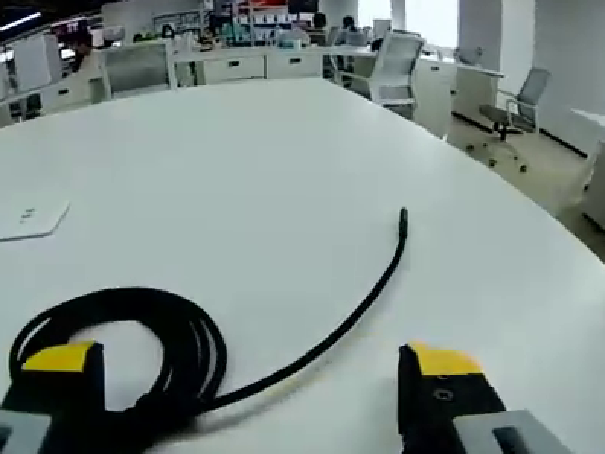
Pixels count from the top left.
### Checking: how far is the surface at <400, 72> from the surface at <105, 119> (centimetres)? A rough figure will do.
About 199 cm.

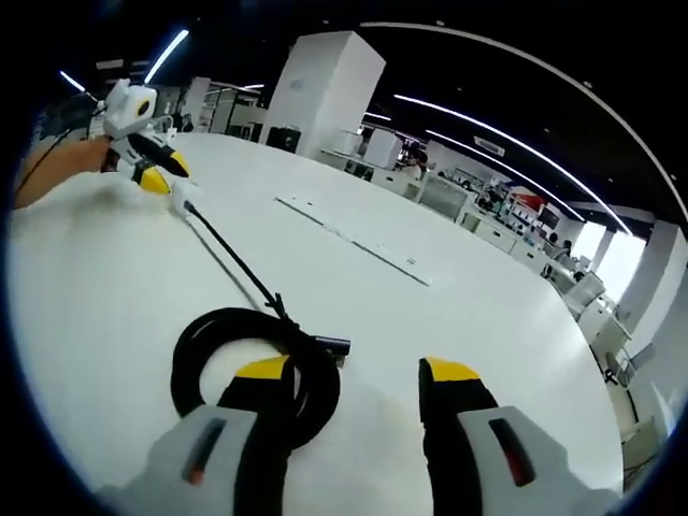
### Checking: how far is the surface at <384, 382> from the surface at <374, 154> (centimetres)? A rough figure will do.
About 242 cm.

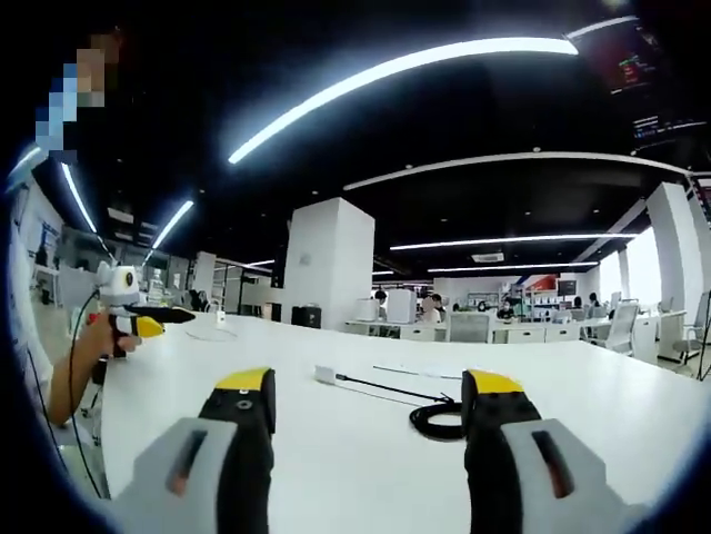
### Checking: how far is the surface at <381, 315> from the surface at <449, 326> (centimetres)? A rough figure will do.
About 110 cm.

